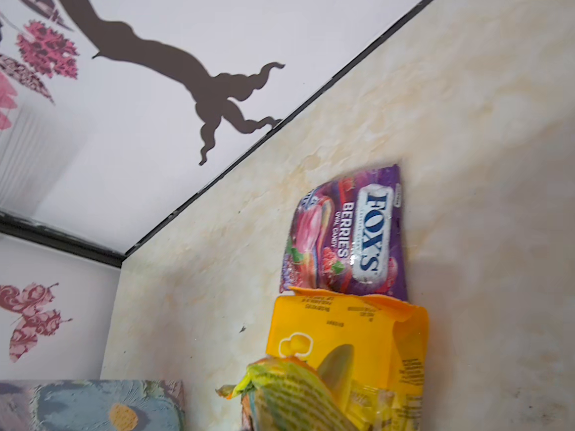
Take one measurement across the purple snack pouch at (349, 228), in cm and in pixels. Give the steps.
Actual span ≈ 12.2 cm
Edge pixels: (291, 224), (400, 232)
Span in pixels = √((400 − 291)² + (232 − 224)²) = 109 px
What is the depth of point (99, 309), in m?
0.90
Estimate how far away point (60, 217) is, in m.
0.82
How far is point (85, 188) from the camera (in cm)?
73.3
